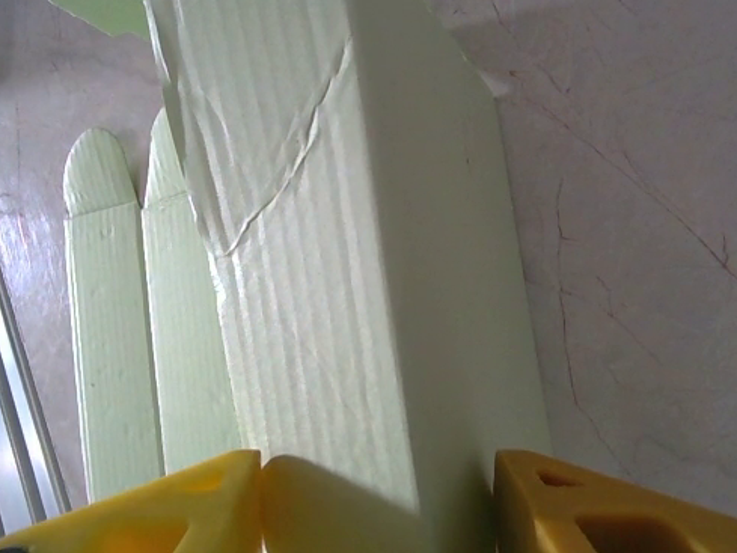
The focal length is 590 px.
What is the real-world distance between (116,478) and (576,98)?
21.5 cm

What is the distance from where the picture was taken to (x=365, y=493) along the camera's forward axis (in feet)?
0.26

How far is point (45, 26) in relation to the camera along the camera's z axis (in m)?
0.26

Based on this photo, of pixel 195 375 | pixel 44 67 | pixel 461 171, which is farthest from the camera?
pixel 44 67

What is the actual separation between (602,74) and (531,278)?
0.06 m

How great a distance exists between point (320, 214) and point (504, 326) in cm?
6.4

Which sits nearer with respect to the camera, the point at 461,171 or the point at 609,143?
the point at 461,171

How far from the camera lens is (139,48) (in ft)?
0.77

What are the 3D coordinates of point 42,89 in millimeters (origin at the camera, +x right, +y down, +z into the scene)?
(-144, -83, 260)

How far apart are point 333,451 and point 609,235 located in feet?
0.35

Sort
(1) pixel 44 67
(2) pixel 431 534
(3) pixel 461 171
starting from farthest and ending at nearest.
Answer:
(1) pixel 44 67 > (3) pixel 461 171 > (2) pixel 431 534

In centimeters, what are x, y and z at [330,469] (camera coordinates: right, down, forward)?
(-0.5, 2.6, 8.1)

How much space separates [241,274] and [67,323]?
19.5cm

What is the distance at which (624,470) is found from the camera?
15.4cm

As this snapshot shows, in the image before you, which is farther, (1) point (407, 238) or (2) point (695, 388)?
(2) point (695, 388)

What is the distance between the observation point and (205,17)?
0.09 meters

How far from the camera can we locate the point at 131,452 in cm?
23.1

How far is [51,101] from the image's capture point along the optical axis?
25.7cm

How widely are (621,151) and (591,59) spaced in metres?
0.03

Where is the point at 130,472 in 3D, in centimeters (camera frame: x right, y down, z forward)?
(-9.2, 7.6, 23.1)

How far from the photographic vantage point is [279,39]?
0.08m

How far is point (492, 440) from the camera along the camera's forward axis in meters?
0.10
